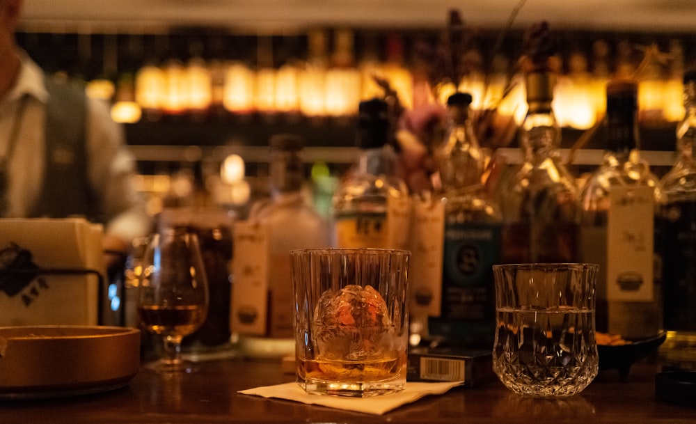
Question: Check whether the width of the ice cube at <352, 324> is under 7 cm. Yes or no?
Answer: Yes.

Question: Along whichever side is longest, how long is the stemmed tasting glass at <172, 293>? No need to be exact. Answer in a sentence.
Answer: End to end, the stemmed tasting glass at <172, 293> spans about 13 cm.

Question: Is the clear drinking glass at <350, 319> more than 6 cm wide, edge to edge? Yes or no?
Answer: Yes.

